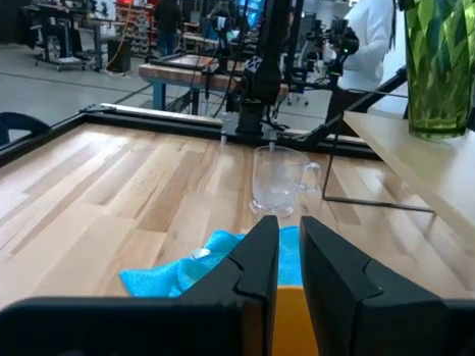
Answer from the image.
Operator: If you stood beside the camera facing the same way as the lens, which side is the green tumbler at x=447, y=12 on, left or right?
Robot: right
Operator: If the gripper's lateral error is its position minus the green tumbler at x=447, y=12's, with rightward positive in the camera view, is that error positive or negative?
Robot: negative
